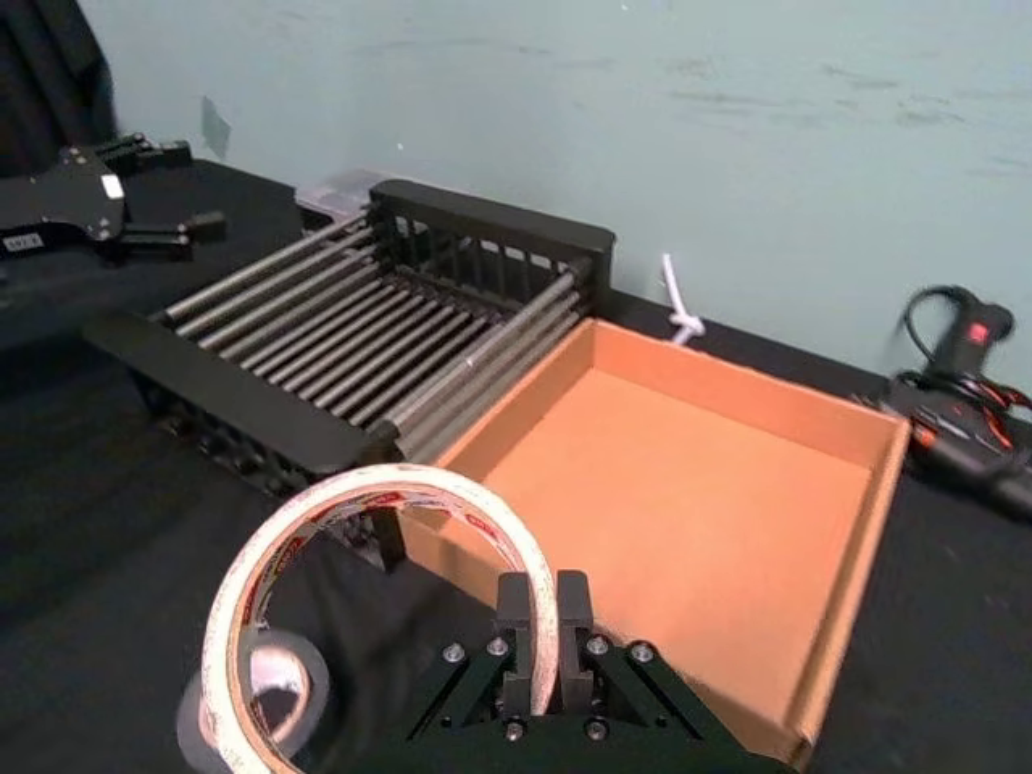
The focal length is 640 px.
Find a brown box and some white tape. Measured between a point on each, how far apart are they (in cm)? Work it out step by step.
Brown box: pixel (715, 492), depth ≈ 36.3 cm
White tape: pixel (249, 749), depth ≈ 15.0 cm
Offset across the image ≈ 17.9 cm
Depth offset = 36.3 − 15.0 = 21.3 cm
Straight-line distance = √(offset across the image² + depth offset²) = √(17.9² + 21.3²) = 27.8 cm
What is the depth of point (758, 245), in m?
0.462
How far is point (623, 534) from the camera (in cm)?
34.3
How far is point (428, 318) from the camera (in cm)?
50.7
